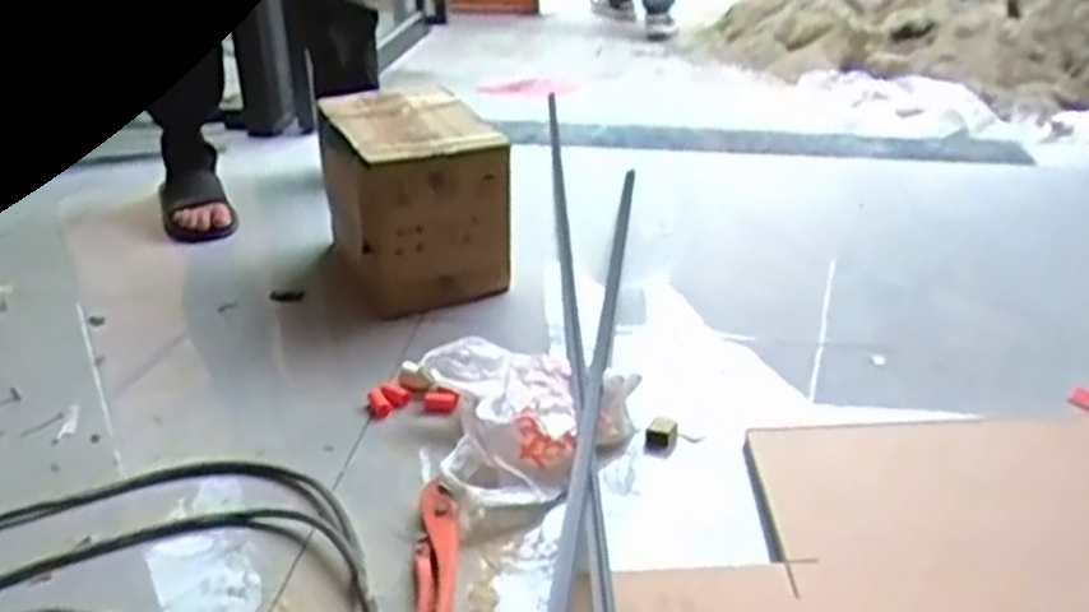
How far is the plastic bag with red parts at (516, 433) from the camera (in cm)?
110.5
